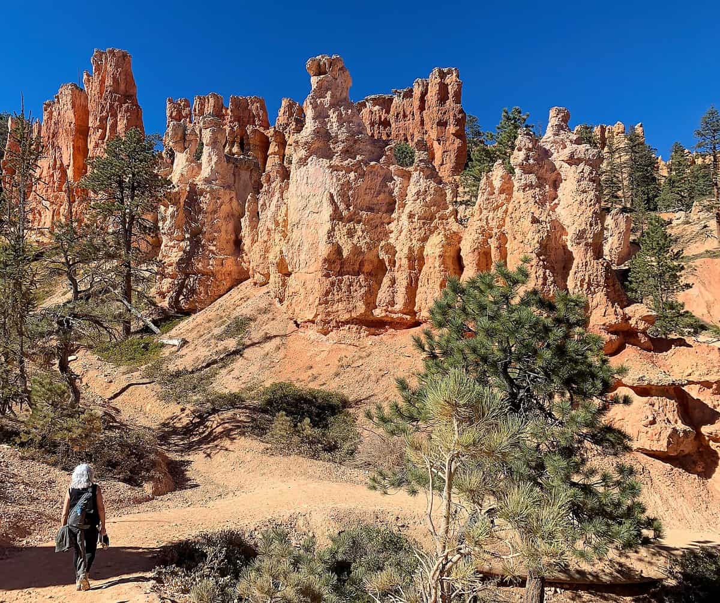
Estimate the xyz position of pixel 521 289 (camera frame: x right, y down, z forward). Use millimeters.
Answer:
(5093, -369, 14906)

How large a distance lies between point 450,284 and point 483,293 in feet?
2.07

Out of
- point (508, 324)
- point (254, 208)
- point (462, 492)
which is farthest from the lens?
point (254, 208)

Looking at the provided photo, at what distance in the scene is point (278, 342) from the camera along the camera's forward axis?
67.2 ft

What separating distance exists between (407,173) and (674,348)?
11.5m

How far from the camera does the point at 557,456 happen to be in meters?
6.72

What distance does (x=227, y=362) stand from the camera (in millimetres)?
20391

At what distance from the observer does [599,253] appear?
15.3 meters

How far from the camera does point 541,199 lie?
52.0 ft

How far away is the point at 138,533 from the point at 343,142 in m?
16.2

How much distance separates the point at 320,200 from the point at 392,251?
3.79 metres

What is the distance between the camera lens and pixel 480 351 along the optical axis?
7.83 m

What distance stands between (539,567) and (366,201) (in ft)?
55.1

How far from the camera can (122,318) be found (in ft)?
77.5

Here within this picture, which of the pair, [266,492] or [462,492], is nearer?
[462,492]

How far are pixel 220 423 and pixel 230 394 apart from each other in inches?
74.0

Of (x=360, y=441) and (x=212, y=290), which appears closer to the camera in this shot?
(x=360, y=441)

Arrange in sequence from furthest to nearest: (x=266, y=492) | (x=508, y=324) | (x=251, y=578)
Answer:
1. (x=266, y=492)
2. (x=508, y=324)
3. (x=251, y=578)

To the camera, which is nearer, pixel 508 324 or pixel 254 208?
pixel 508 324

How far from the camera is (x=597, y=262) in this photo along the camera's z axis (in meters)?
14.8

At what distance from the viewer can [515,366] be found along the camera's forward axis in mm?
8375

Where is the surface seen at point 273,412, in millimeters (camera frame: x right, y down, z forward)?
(-2945, 3807, 16188)

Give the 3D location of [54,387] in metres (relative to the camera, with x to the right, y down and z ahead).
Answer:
(-7.86, 2.21, 12.17)
